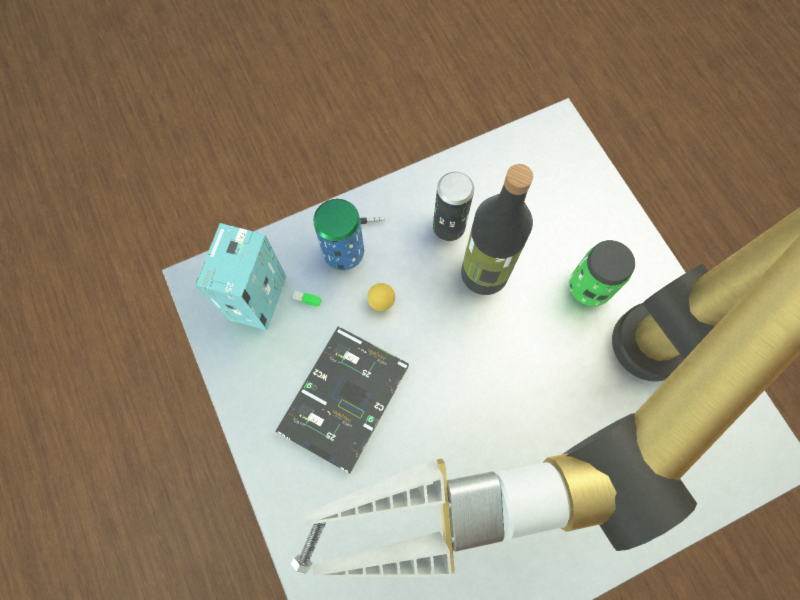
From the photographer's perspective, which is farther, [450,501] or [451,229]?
[451,229]

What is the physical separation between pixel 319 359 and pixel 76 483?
43.11 inches

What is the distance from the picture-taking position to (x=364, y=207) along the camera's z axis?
1006 millimetres

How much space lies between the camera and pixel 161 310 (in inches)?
69.65

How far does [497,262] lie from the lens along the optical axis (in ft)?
2.72

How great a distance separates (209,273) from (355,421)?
0.951 feet

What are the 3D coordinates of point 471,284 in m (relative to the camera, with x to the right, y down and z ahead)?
(0.109, -0.024, 0.939)

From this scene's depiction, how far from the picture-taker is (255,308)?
855mm

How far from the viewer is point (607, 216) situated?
1.00 m

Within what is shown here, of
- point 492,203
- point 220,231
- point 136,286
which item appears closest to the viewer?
point 492,203

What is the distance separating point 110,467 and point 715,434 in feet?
5.06

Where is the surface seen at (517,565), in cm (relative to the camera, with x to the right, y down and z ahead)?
(16.0, 36.1, 83.5)

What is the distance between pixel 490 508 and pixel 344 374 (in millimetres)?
393

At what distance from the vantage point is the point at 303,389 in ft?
2.93

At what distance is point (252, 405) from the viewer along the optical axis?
0.90m

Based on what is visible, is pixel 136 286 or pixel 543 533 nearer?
pixel 543 533

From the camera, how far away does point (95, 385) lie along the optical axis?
5.579 ft
